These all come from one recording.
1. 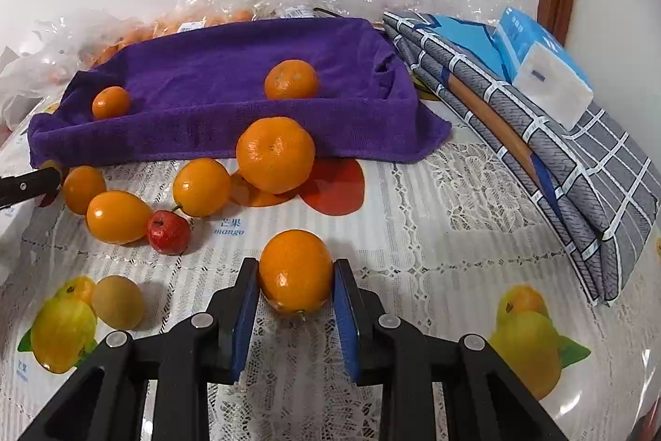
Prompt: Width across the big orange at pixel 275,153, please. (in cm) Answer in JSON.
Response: {"estimate_cm": 4.2}

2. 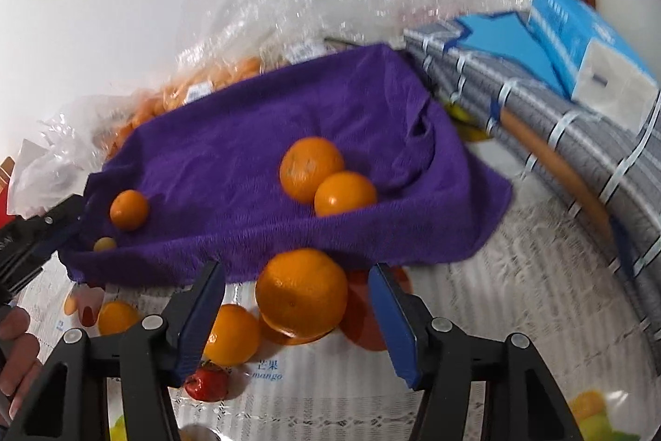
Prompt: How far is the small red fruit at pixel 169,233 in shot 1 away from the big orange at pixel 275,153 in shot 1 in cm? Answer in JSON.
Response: {"estimate_cm": 6.8}

